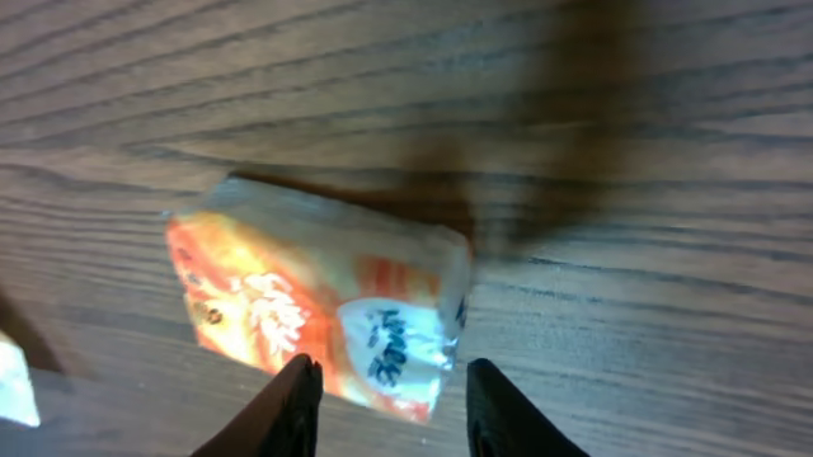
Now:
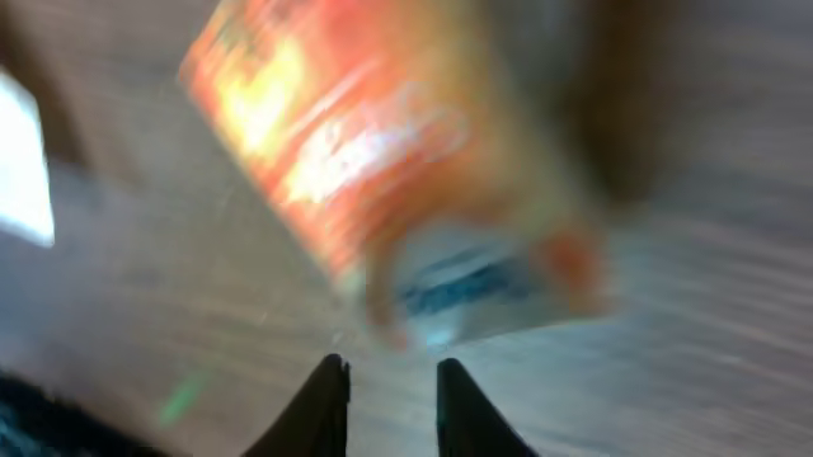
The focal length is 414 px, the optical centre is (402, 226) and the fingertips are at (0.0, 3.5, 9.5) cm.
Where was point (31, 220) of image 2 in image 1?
[21, 417]
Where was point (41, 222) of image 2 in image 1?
[29, 416]
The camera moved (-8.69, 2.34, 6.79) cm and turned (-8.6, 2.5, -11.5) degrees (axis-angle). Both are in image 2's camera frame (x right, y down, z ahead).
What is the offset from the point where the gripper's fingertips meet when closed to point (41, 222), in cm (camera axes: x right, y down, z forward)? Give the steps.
Match in image 1: (29, 416)
Lens distortion: small
Without the rotation = (29, 416) rotated by (8.6, -2.5, 11.5) degrees = (-13, 274)
Disparity in x = -13 - 41 = -54 px
Pixels from centre = -13 - 402 = -415 px
Depth = (focal length × move right - pixels from centre × move ahead) / disparity = (414 × (-8.69) - (-415) × 6.79) / (-54) = (-3597.66 - (-2817.85)) / (-54) = -779.81 / (-54) = 14.4 cm
Right of the camera ≈ -12.8 cm
Down from the camera ≈ -0.1 cm
From the fingertips = (right, down, depth) - fingertips = (-12.8, -0.1, 14.4) - (0.0, 3.5, 9.5) = (-12.8, -3.6, 4.9) cm
Between the fingers? no
